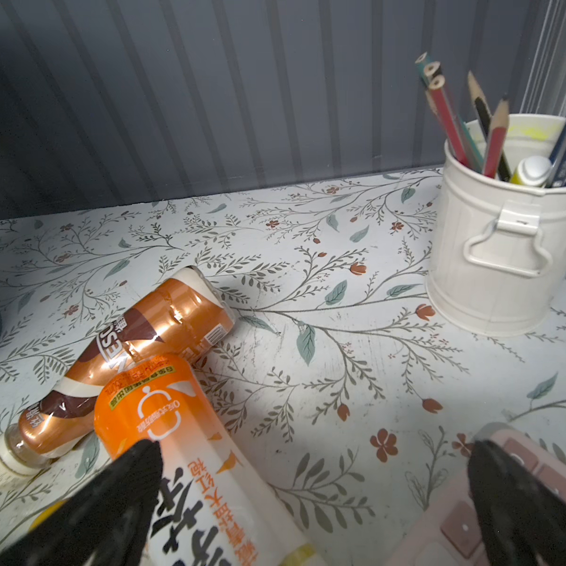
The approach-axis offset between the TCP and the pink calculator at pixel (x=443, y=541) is 0.02 metres.
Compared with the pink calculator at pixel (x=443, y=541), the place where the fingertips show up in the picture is higher.
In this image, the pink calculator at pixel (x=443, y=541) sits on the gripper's right.
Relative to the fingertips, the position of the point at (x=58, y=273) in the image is higher.
